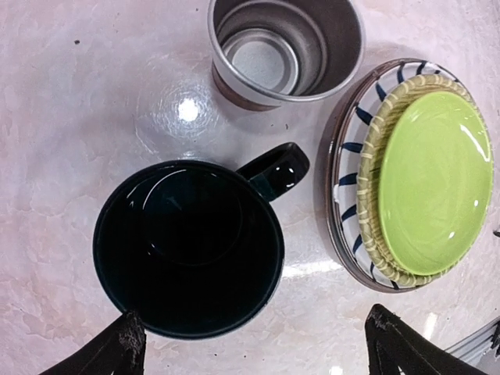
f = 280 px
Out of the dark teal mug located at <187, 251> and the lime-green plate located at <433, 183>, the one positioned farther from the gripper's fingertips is the lime-green plate.
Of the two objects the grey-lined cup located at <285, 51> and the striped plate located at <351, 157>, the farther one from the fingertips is the grey-lined cup.
